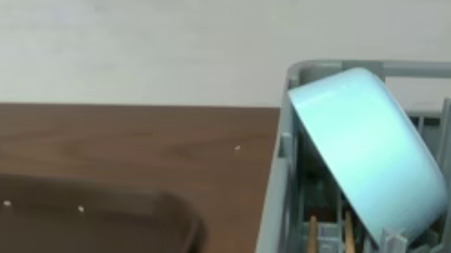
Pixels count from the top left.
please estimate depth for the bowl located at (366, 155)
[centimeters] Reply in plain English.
In camera coordinates, the bowl located at (366, 155) has a depth of 31.1 cm.
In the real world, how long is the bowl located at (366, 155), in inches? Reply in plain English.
A ruler laid along the bowl located at (366, 155) would read about 3.9 in.
